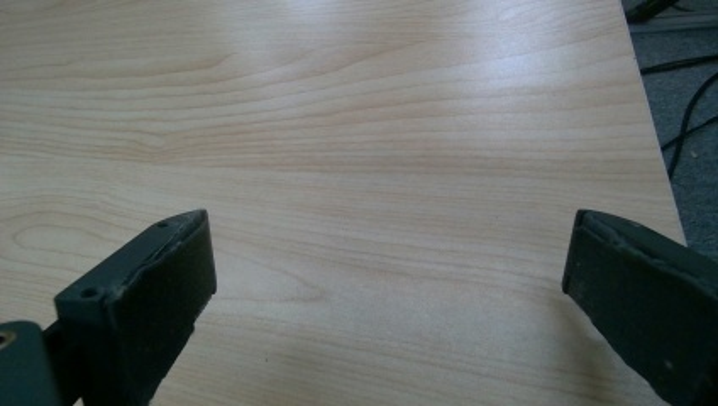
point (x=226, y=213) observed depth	15 cm
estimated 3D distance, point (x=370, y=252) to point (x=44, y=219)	15 cm
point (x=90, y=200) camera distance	17 cm
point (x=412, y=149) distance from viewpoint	15 cm
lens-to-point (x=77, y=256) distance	15 cm
